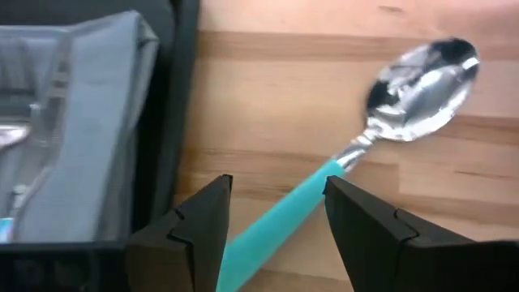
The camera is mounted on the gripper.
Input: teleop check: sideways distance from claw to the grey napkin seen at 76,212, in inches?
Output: 4 inches left
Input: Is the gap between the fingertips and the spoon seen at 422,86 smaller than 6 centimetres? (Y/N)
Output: N
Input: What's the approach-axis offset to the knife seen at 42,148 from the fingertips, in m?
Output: 0.04 metres
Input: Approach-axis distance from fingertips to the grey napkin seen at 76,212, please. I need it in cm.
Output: 1 centimetre
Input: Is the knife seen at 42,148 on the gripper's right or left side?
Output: Left
